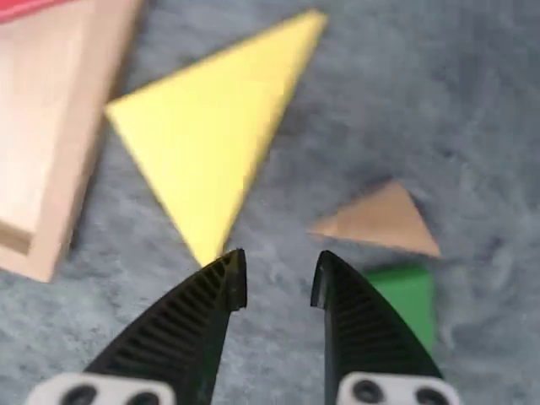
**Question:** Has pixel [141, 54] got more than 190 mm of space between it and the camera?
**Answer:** no

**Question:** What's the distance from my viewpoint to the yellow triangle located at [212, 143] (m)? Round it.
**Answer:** 0.13 m

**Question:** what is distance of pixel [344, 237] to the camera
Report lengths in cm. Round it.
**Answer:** 14 cm

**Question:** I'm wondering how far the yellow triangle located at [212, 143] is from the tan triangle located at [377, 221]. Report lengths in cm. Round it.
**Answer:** 6 cm

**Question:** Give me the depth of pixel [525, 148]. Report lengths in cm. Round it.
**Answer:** 13 cm

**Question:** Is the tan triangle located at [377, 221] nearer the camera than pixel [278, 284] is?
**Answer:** yes

